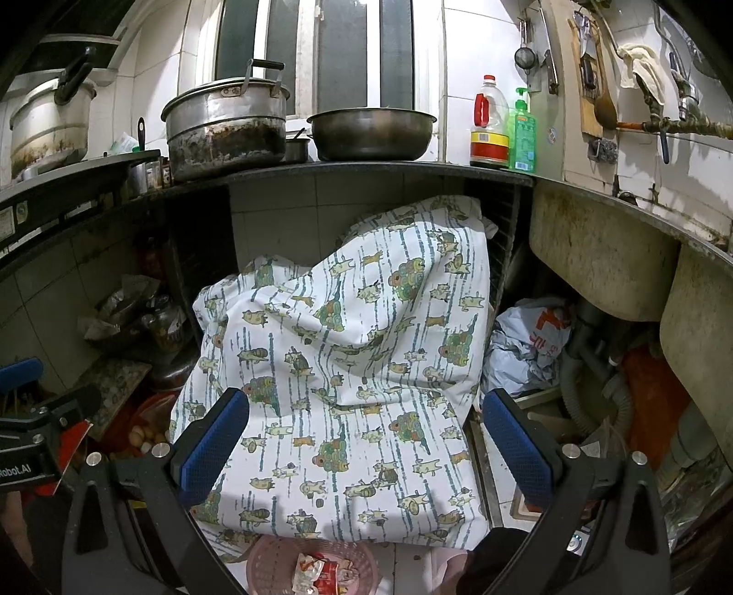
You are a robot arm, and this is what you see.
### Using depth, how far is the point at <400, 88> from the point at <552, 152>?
About 0.524 m.

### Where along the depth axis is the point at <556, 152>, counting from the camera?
Roughly 0.529 m from the viewpoint.

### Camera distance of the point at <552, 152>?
Its depth is about 0.541 m.

